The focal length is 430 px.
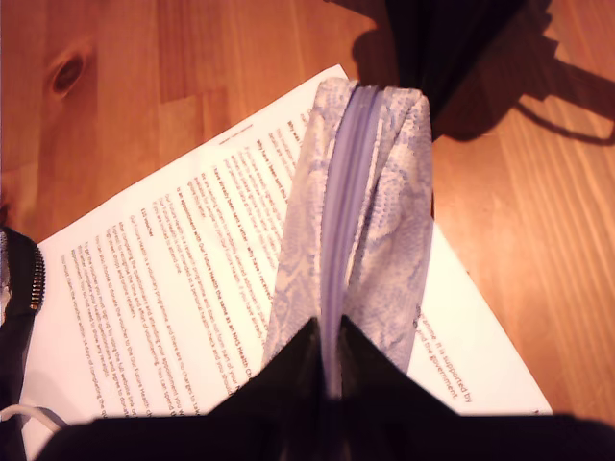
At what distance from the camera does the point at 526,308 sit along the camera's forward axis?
0.186 m

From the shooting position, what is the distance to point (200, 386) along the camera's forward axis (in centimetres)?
21.4

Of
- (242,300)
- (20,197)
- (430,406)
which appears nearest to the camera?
(430,406)

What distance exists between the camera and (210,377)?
0.214 m

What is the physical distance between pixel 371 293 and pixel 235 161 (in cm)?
13.5

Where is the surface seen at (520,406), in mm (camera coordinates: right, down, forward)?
(83, 69, 176)

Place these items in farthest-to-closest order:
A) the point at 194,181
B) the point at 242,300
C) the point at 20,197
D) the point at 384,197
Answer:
the point at 20,197 → the point at 194,181 → the point at 242,300 → the point at 384,197

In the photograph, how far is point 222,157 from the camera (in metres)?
0.247

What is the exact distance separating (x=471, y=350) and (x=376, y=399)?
117 mm

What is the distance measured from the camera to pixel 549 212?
0.193 m

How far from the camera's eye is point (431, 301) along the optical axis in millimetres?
196

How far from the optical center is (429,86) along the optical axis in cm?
18.5

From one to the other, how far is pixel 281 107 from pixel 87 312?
0.519ft

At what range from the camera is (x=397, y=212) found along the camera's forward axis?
0.141 meters

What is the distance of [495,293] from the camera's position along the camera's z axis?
7.50 inches

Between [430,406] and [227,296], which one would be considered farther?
[227,296]

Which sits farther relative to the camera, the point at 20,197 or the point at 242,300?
the point at 20,197

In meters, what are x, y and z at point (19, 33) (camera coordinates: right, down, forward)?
(-0.222, -0.153, 0.327)

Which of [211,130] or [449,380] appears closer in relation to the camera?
[449,380]

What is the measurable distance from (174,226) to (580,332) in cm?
20.3

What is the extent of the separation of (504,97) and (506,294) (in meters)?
0.096

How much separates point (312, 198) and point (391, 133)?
0.034 m

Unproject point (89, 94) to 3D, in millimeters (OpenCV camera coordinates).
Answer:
(-149, -94, 290)
